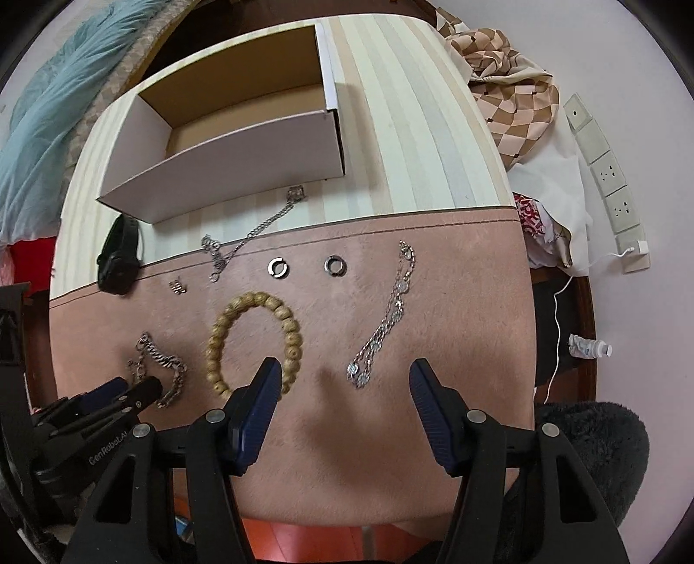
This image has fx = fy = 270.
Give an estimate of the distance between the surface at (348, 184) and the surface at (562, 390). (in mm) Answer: 787
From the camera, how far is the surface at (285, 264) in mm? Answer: 178
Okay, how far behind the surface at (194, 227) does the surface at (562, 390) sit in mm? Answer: 343
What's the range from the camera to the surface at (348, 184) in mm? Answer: 182
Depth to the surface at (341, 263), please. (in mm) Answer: 176
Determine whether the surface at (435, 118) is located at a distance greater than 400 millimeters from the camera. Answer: no
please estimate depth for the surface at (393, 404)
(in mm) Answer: 164
